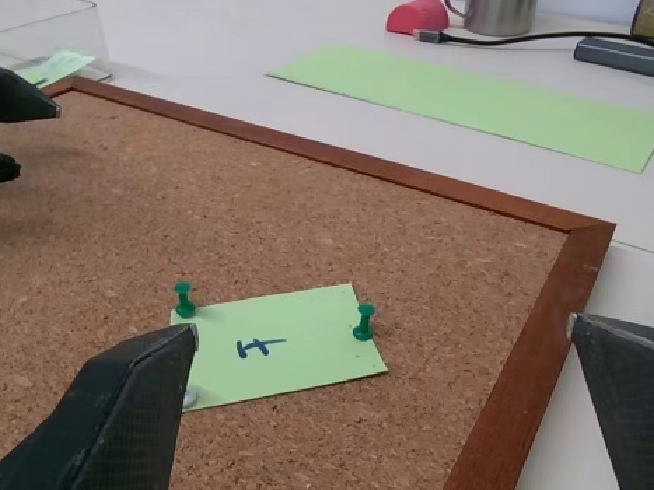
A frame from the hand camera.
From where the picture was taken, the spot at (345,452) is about 167 mm away.
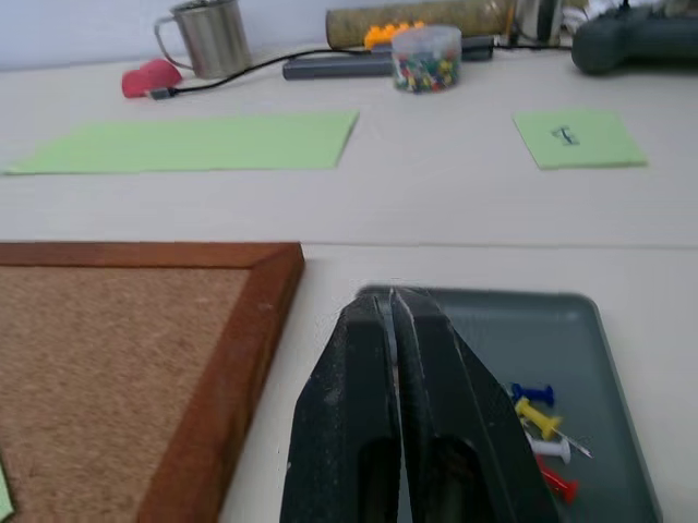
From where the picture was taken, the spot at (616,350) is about 159 mm away.
